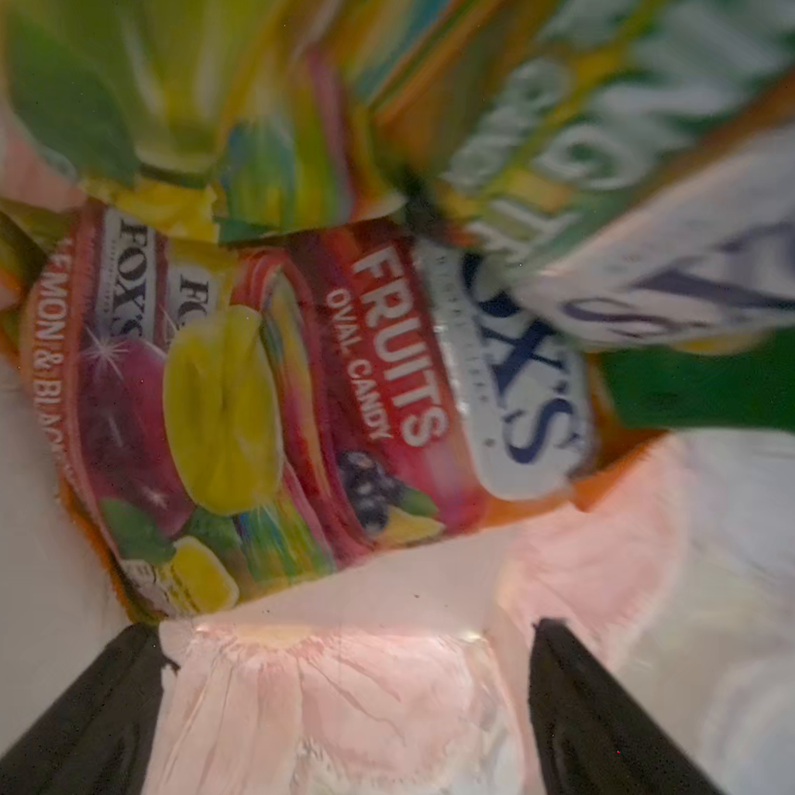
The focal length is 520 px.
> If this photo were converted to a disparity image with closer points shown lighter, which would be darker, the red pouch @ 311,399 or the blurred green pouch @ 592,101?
The red pouch
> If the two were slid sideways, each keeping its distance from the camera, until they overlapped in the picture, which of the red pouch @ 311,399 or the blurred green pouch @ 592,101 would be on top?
The blurred green pouch
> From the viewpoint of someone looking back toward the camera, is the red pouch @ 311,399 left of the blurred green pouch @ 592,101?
No
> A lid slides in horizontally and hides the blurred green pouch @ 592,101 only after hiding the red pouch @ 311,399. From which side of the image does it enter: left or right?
Left
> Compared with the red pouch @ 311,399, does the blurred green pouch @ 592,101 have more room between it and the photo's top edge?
No
